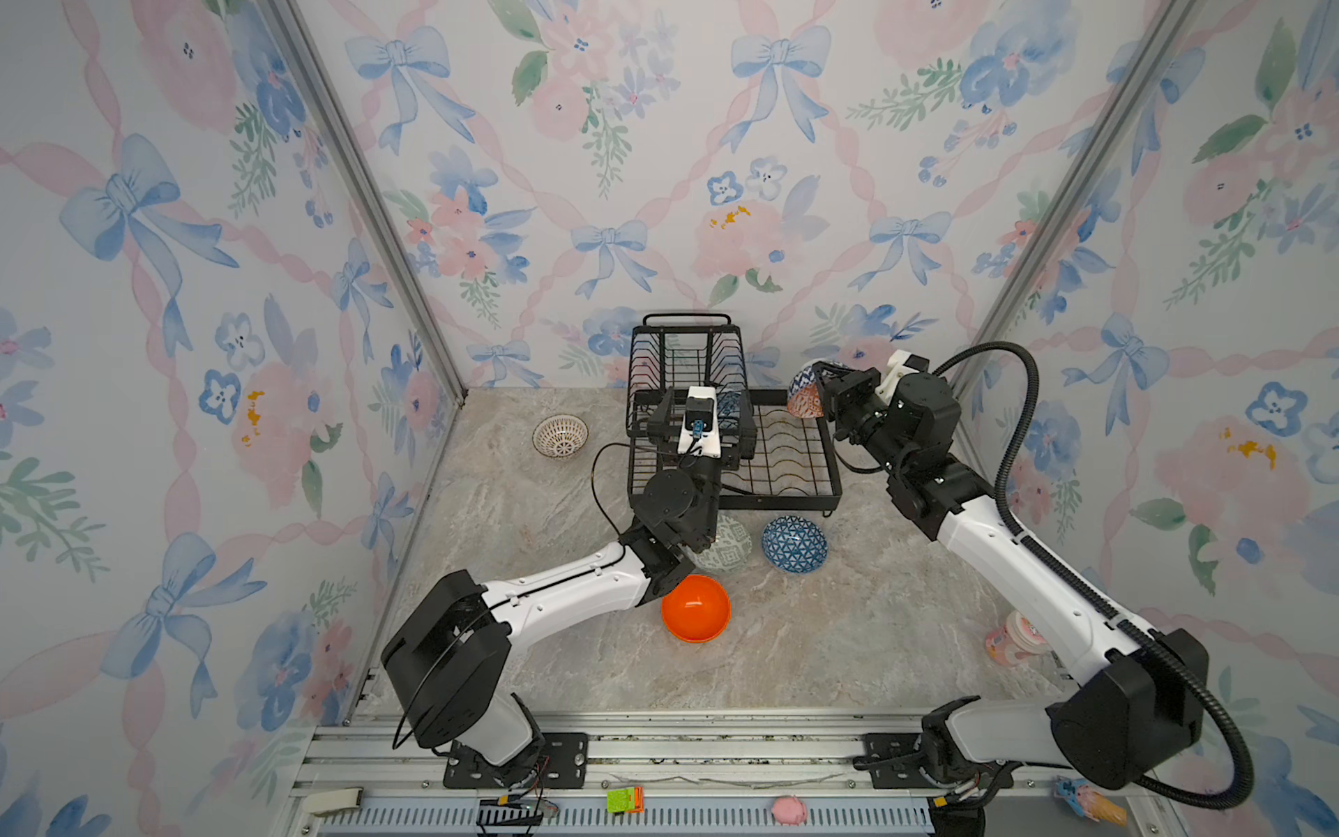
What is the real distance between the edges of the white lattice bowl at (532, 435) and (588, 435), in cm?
11.7
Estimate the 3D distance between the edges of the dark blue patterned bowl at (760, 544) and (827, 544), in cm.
11.9
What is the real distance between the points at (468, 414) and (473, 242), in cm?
39.6
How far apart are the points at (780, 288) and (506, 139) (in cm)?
55.8
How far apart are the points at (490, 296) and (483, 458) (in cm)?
33.7
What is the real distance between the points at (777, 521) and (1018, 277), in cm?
65.6
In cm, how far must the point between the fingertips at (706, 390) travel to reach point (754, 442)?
10.1
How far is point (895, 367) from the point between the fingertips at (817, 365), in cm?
10.6
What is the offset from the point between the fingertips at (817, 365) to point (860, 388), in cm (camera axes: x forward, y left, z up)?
-9.3, -2.9, -4.2
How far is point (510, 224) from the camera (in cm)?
95.0
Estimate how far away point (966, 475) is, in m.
0.57
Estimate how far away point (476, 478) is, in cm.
107.5
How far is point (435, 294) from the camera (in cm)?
105.6
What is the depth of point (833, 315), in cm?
110.5
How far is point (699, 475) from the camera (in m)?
0.63
